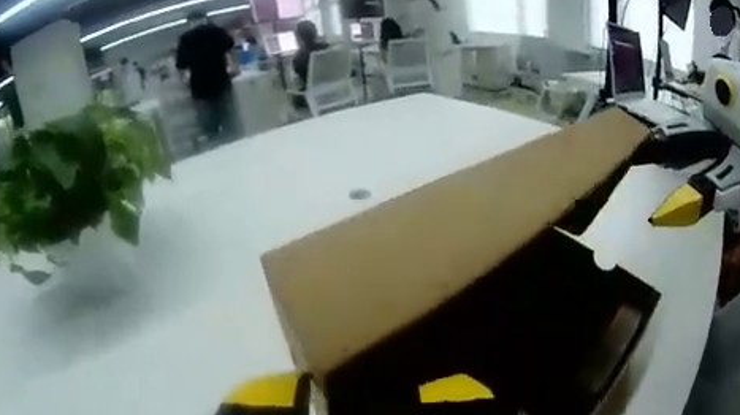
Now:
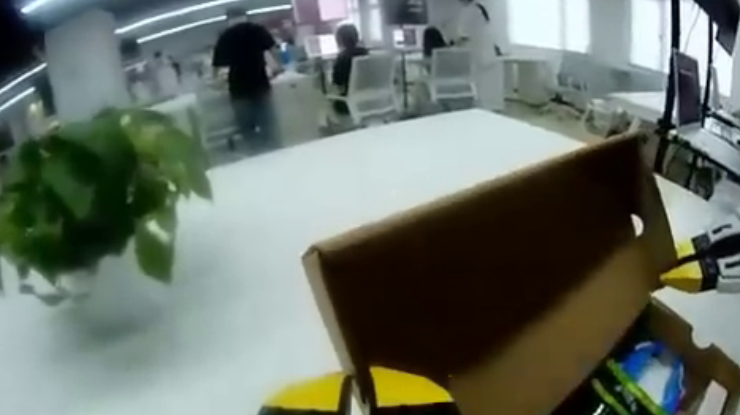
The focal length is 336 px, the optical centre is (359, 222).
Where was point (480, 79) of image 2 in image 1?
[436, 68]
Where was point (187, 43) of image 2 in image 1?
[150, 48]
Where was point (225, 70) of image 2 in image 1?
[187, 74]
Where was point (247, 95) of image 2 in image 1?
[209, 98]
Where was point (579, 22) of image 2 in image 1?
[537, 8]
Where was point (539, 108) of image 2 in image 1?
[498, 92]
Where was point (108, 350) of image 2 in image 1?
[88, 316]
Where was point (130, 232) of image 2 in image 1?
[104, 208]
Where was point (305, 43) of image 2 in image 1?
[264, 41]
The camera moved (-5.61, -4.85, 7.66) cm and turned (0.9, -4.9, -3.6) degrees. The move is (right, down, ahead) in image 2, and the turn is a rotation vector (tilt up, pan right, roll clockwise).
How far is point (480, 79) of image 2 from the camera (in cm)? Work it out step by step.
In image 1: (436, 68)
Lens distortion: too large to triangulate
Estimated depth: about 344.8 cm
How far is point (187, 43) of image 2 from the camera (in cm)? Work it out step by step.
In image 1: (150, 48)
Lens distortion: too large to triangulate
Estimated depth: about 428.2 cm
